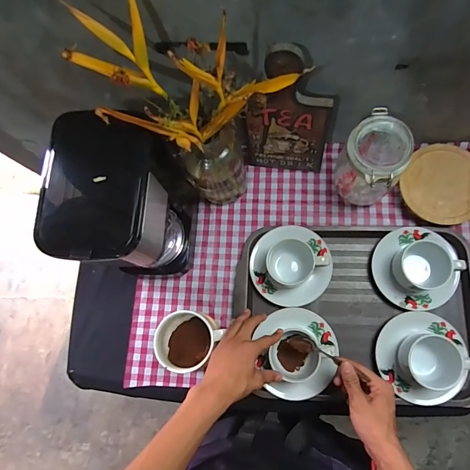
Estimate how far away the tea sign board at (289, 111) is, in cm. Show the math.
Edges: (291, 42), (291, 169)
True size ≈ 20.6 cm
Size in pixels = 169 - 42 = 127 px
Focal length ≈ 330 px
Depth = focal length · true size / size in pixels = 330 · 20.6 / 127 = 53.5 cm
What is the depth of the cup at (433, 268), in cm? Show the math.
Edges: (391, 266), (466, 266)
True size ≈ 12.9 cm
Size in pixels = 466 - 391 = 75 px
Depth = focal length · true size / size in pixels = 330 · 12.9 / 75 = 56.8 cm
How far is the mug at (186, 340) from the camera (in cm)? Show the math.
Edges: (202, 313), (169, 371)
True size ≈ 11.6 cm
Size in pixels = √((202 - 169)² + (371 - 313)²) = 67 px
Depth = focal length · true size / size in pixels = 330 · 11.6 / 67 = 57.1 cm
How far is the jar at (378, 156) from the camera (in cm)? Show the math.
Edges: (405, 124), (337, 194)
True size ≈ 16.8 cm
Size in pixels = √((405 - 337)² + (194 - 124)²) = 98 px
Depth = focal length · true size / size in pixels = 330 · 16.8 / 98 = 56.6 cm
